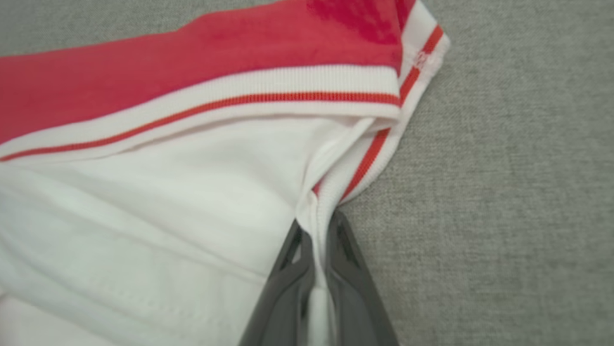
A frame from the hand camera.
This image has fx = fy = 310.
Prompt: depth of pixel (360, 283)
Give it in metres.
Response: 0.069

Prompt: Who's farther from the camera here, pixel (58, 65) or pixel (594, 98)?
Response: pixel (58, 65)

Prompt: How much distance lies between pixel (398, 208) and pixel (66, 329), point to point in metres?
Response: 0.106

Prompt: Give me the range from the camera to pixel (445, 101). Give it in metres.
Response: 0.108

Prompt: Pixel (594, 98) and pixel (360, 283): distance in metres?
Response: 0.104

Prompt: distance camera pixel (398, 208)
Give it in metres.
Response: 0.096

